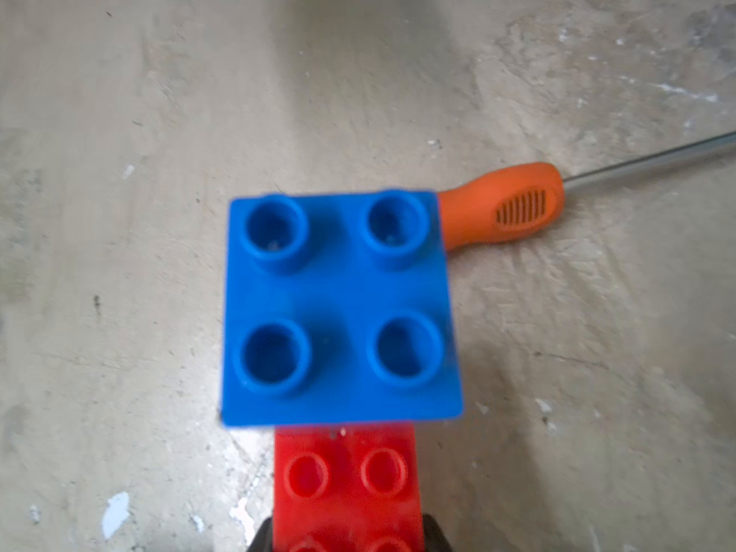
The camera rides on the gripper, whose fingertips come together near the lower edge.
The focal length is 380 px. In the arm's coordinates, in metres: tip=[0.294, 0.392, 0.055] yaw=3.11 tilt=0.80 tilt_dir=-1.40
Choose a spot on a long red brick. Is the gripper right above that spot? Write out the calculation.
Long red brick: at (347, 512)
Spot straight below the gripper: (346, 538)
Offset right in the image ~ 0.005 m
Offset up in the image ~ 0.008 m
Image right, in the arm's axes = (cos(yaw), sin(yaw)) = (cos(3.11), sin(3.11)) = (-1.000, 0.032)
Image up, in the arm's axes = (-sin(yaw), cos(yaw)) = (-0.032, -1.000)
Move = offset right * image right + offset up * image up = 0.005 * (-1.000, 0.032) + 0.008 * (-0.032, -1.000) = (-0.005, -0.008) m
Goal = tip + move = (0.294, 0.392) + (-0.005, -0.008) = (0.289, 0.384) m
Distance to move = sqrt((-0.005)**2 + (-0.008)**2) = 0.009 m
Lined up (within 0.02 m)? 0.009 < 0.02, so yes
